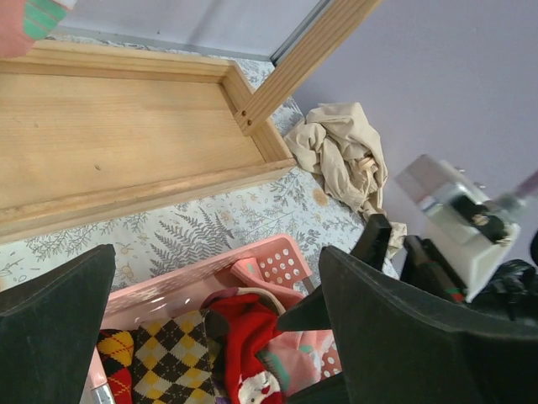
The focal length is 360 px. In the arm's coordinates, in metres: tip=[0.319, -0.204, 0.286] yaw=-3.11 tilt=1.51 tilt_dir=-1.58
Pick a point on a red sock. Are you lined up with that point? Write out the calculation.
Red sock: pixel (251, 383)
Spot straight below the gripper: (63, 370)
Gap right in the picture ≈ 0.180 m
Gap up in the picture ≈ -0.003 m
Picture right, in the arm's axes = (cos(yaw), sin(yaw)) = (cos(-3.11), sin(-3.11)) = (-1.000, -0.032)
Picture up, in the arm's axes = (-sin(yaw), cos(yaw)) = (0.032, -1.000)
Move = gap right × picture right + gap up × picture up = 0.180 × (-1.000, -0.032) + (-0.003) × (0.032, -1.000) = (-0.180, -0.003) m
Target = tip + move = (0.319, -0.204) + (-0.180, -0.003) = (0.139, -0.207) m
Length of the move = √((-0.180)² + (-0.003)²) = 0.180 m
Lined up (within 0.02 m)? 0.180 ≥ 0.02, so no
